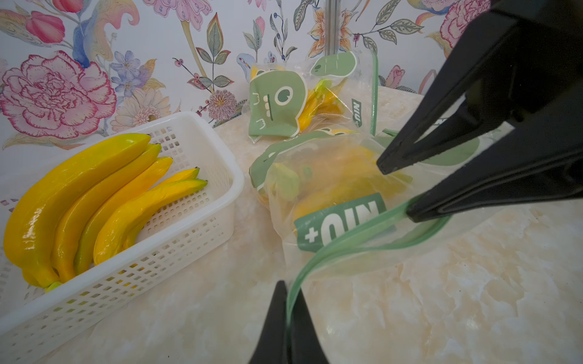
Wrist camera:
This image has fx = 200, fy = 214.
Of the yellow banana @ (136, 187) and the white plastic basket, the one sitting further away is the white plastic basket.
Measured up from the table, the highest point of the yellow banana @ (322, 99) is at four inches.
